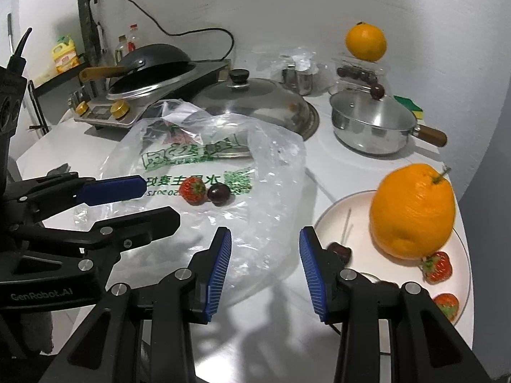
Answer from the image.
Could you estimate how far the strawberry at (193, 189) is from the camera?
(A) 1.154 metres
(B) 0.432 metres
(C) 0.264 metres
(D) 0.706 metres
(C) 0.264 metres
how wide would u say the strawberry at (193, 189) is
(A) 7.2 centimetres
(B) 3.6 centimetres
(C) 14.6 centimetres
(B) 3.6 centimetres
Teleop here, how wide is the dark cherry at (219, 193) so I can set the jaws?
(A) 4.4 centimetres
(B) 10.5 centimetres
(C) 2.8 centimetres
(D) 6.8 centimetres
(C) 2.8 centimetres
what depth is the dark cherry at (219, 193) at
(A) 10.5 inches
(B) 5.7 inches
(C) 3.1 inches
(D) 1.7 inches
(A) 10.5 inches
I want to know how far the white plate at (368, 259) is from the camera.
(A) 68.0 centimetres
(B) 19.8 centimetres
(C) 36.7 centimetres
(B) 19.8 centimetres
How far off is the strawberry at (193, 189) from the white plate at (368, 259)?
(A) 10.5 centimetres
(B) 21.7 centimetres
(B) 21.7 centimetres
